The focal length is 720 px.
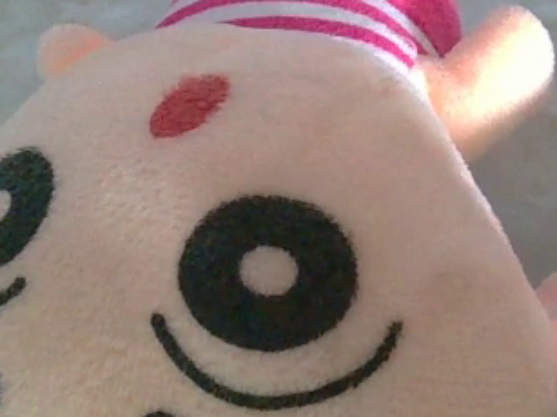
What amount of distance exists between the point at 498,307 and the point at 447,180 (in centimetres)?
2.0

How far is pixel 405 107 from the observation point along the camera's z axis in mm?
112

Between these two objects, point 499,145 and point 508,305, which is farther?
point 499,145

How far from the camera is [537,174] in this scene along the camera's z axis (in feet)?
0.71

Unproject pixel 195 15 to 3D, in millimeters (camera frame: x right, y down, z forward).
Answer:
(-20, -47, 172)

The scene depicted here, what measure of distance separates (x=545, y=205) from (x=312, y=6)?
95 millimetres

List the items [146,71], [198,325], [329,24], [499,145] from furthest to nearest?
[499,145]
[329,24]
[146,71]
[198,325]

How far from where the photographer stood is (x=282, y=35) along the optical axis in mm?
125

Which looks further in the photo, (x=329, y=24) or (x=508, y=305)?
(x=329, y=24)

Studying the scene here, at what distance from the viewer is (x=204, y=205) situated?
95 mm

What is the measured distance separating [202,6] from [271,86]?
2.97 inches

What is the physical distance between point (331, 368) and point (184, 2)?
0.403 ft

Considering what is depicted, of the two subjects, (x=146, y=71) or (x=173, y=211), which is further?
(x=146, y=71)

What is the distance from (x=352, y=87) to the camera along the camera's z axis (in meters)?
0.11

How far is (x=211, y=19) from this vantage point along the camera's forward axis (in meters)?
0.17

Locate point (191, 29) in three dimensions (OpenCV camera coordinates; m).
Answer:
(-0.015, -0.032, 0.127)

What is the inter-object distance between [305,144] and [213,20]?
3.10 inches

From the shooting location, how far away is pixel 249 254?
9.2 cm

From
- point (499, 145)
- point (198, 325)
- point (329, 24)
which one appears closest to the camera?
point (198, 325)

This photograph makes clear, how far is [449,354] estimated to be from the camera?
3.61 inches

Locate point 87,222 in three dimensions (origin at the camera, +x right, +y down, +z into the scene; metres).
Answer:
(-0.026, 0.002, 0.097)

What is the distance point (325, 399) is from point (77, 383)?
0.03 meters

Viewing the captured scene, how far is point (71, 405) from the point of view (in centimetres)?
9.2
